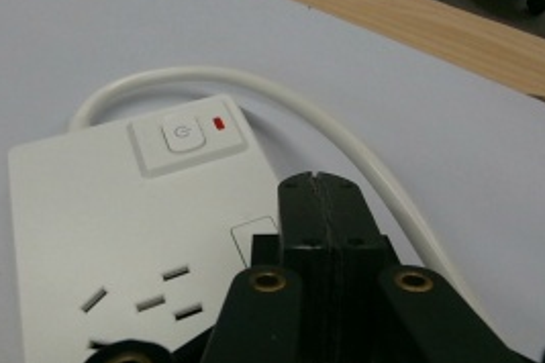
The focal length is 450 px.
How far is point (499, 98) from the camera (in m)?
0.223
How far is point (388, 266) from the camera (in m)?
0.077
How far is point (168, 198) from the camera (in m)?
0.145
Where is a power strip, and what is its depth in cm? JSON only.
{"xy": [143, 192], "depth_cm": 14.6}
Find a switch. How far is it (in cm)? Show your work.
Position in the image: (182, 133)
Edges: (167, 137), (199, 126)
Span in pixels = sqrt((199 - 167)^2 + (137 - 126)^2) = 34 px
Actual span ≈ 1.2 cm
Depth = focal length * actual span / span in pixels = 450 * 1.2 / 34 = 15.9 cm
